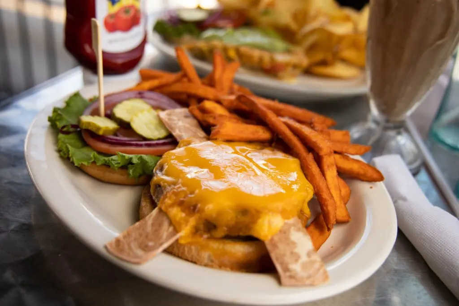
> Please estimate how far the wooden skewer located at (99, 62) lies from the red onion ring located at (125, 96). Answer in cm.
4.4
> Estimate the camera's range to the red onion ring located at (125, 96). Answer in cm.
49.2
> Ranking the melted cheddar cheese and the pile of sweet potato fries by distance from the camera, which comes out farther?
pile of sweet potato fries
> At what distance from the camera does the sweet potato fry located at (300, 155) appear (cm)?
42.9
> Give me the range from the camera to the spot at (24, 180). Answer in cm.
47.9
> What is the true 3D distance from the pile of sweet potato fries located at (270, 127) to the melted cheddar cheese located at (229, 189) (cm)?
8.8
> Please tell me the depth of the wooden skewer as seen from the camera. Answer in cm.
45.5
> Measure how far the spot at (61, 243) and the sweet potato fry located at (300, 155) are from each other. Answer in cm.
16.6
